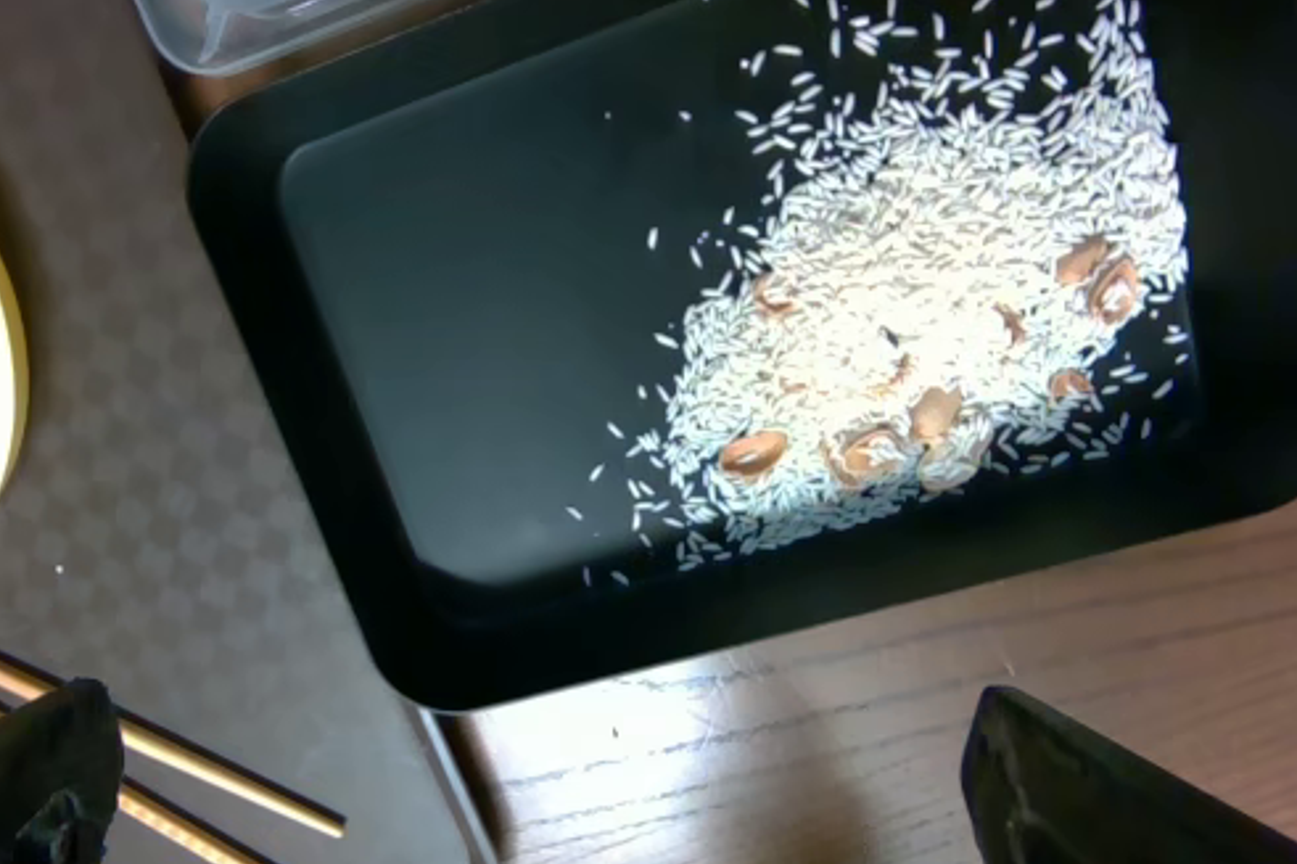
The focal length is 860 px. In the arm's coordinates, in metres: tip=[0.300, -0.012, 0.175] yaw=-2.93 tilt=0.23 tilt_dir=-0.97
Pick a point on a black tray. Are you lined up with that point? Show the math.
Black tray: at (447, 175)
Where the gripper would land: (584, 430)
Offset right in the image ≈ -0.043 m
Offset up in the image ≈ 0.079 m
Image right, in the arm's axes = (cos(yaw), sin(yaw)) = (cos(-2.93), sin(-2.93)) = (-0.978, -0.210)
Image up, in the arm's axes = (-sin(yaw), cos(yaw)) = (0.210, -0.978)
Move = offset right * image right + offset up * image up = -0.043 * (-0.978, -0.210) + 0.079 * (0.210, -0.978) = (0.059, -0.068) m
Target = tip + move = (0.300, -0.012) + (0.059, -0.068) = (0.359, -0.080) m
Distance to move = sqrt(0.059^2 + (-0.068)^2) = 0.090 m
Lined up (within 0.02 m)? 0.090 >= 0.02, so no
